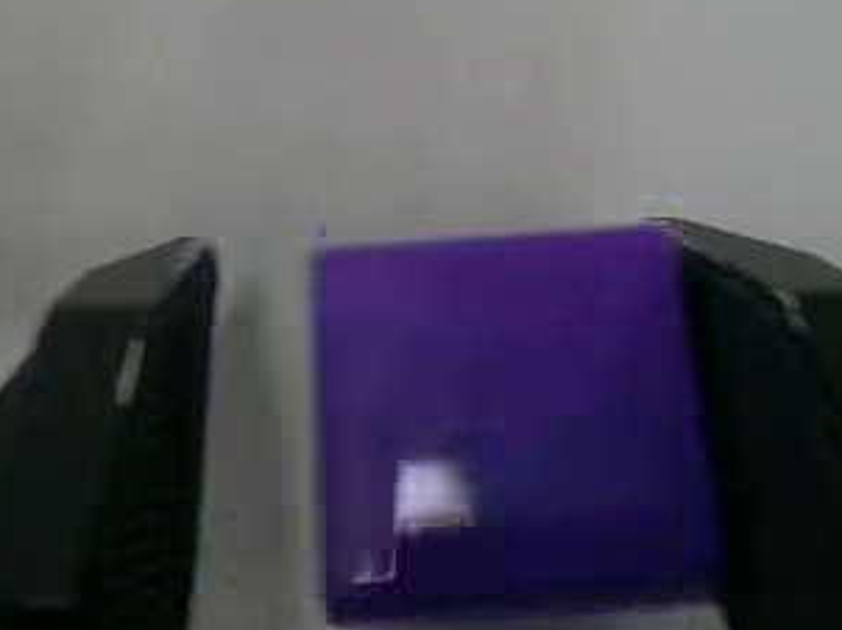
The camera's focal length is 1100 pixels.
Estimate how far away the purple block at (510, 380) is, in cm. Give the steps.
Physical size ≈ 2.8 cm
Edge pixels: (501, 239), (527, 614)
Apparent size = √((527 - 501)² + (614 - 239)²) = 376 px
Depth = focal length × physical size / apparent size = 1100 × 2.8 / 376 = 8.2 cm
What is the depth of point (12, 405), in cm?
7.3
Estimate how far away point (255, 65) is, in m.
0.12
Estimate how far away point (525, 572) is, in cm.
8.0
